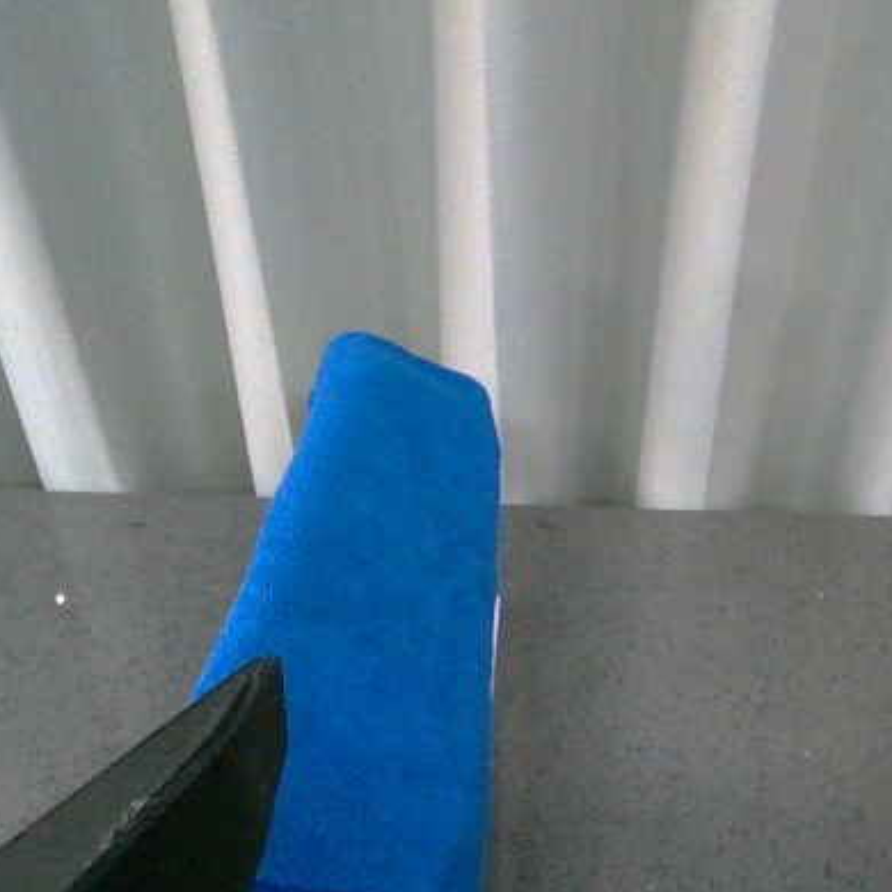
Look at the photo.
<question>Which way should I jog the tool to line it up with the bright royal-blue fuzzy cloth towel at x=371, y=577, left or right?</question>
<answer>Left</answer>
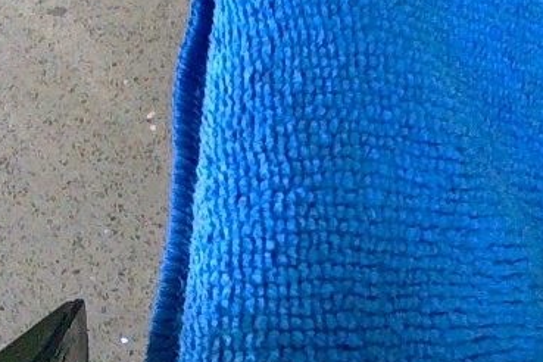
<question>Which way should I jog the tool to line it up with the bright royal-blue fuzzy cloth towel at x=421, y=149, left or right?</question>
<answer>Right</answer>
